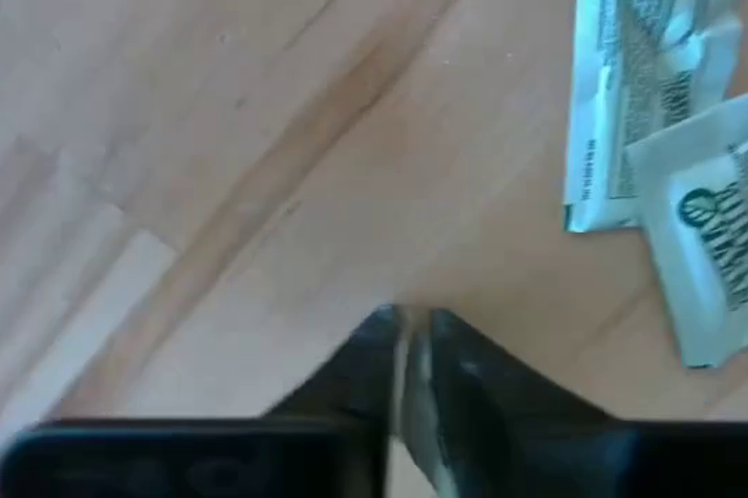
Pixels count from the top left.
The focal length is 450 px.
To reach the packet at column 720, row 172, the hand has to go right.
